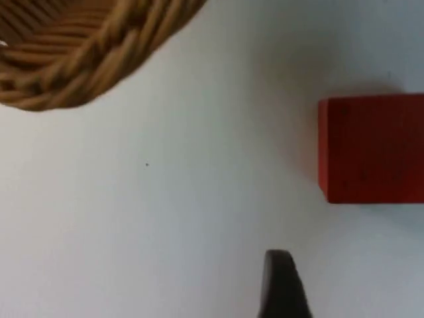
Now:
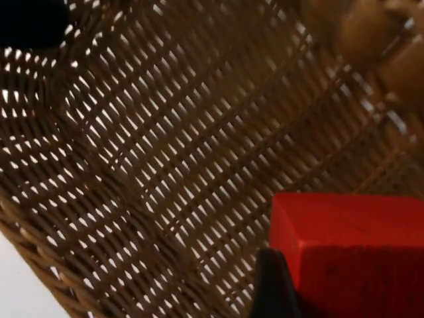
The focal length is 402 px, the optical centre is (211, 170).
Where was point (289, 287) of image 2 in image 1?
on the gripper
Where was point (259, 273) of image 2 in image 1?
on the gripper
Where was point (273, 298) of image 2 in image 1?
on the gripper
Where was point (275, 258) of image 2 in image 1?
on the gripper
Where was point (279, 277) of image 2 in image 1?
on the gripper
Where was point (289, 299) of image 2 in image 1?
on the gripper
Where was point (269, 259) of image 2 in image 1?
on the gripper
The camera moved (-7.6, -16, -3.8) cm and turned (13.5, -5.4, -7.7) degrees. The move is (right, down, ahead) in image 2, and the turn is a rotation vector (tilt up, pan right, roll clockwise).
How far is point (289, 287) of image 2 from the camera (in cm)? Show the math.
Match in image 1: it moves with the camera, so can't triangulate
Estimated depth ≈ 9.5 cm
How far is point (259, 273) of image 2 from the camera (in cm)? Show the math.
Match in image 1: it moves with the camera, so can't triangulate
Estimated depth ≈ 10.2 cm
